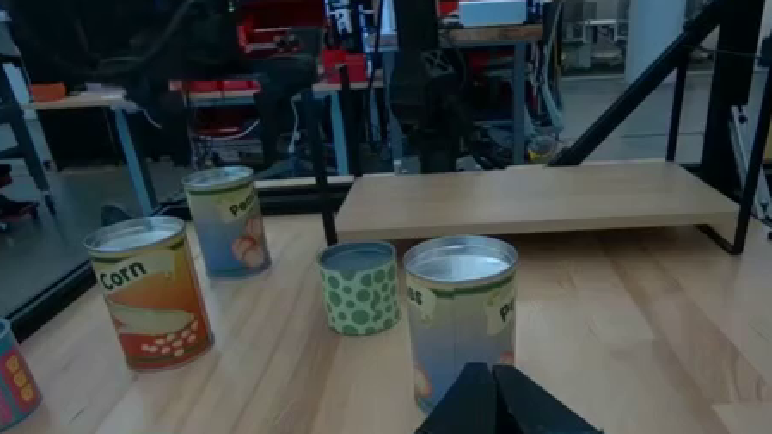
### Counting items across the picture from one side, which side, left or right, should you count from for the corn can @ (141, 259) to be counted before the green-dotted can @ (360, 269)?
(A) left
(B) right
(A) left

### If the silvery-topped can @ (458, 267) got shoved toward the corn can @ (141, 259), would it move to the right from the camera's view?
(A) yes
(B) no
(B) no

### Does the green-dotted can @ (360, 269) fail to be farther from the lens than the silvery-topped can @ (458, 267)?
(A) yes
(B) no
(B) no

